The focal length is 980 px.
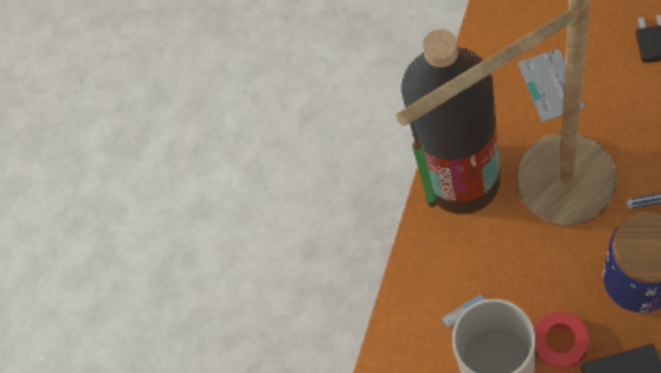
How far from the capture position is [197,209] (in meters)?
2.186

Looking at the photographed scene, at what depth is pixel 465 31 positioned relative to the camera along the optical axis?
1208mm

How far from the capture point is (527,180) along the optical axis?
3.618 ft

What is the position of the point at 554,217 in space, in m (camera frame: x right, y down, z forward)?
(0.250, 0.035, 1.080)

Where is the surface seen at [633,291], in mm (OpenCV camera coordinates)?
(305, 106, 969)

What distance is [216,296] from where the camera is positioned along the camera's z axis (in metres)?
2.099

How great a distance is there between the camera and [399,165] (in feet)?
7.000

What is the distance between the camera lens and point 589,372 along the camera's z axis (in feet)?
3.290

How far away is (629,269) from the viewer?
93.7 cm

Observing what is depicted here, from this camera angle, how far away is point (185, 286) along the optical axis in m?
2.121

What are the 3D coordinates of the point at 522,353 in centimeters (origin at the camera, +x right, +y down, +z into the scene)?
(20.5, 17.9, 104.0)

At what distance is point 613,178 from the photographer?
108.4 centimetres
